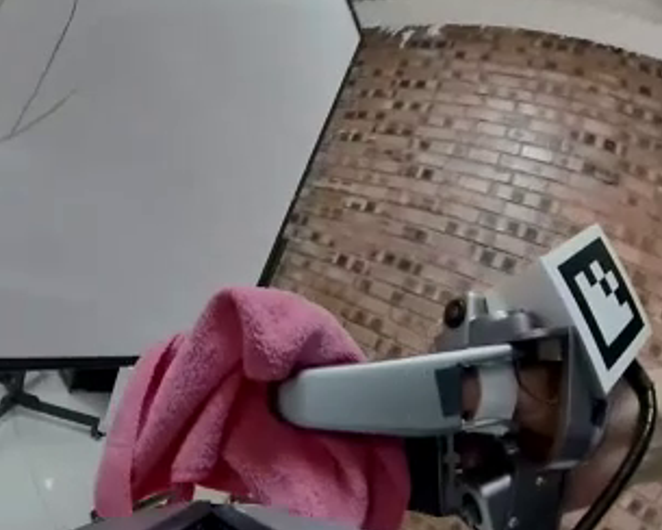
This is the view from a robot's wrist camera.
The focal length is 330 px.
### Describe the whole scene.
A grey gripper-like device with a black-and-white square marker is touching a bunched pink cloth. Behind it are a large white board with a few dark lines on it and a brown brick-patterned wall. Part of a shiny pale floor and a dark stand leg can be seen at the lower left.

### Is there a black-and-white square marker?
Yes, there is a black-and-white square marker on the right.

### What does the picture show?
It shows a pink cloth and a grey mechanical gripper in front of a white board and a brick-patterned wall.

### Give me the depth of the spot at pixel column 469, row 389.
13.2 cm

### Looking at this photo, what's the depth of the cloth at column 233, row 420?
11.9 cm

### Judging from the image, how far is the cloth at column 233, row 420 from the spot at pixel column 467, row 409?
10.1 cm

